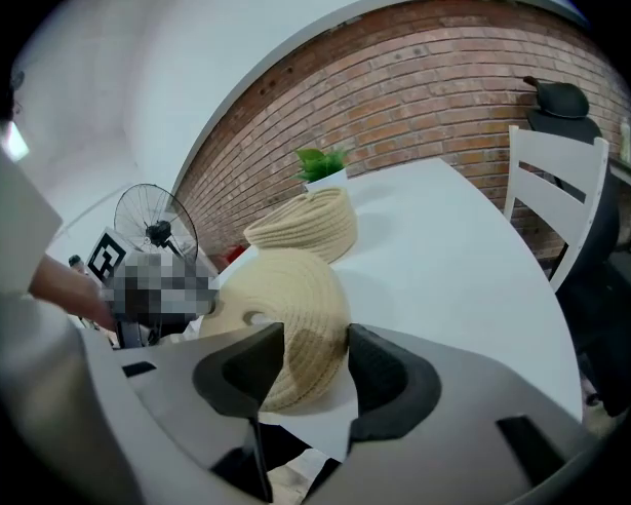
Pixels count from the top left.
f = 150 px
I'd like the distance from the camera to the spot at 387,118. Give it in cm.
Its depth is about 50 cm.
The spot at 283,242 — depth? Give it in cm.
Its depth is about 22 cm.
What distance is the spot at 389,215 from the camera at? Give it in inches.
11 in or so.
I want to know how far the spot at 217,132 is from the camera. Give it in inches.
Depth: 33 in.
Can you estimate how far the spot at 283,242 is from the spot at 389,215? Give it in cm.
Estimated: 21 cm.
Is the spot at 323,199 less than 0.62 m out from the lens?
yep
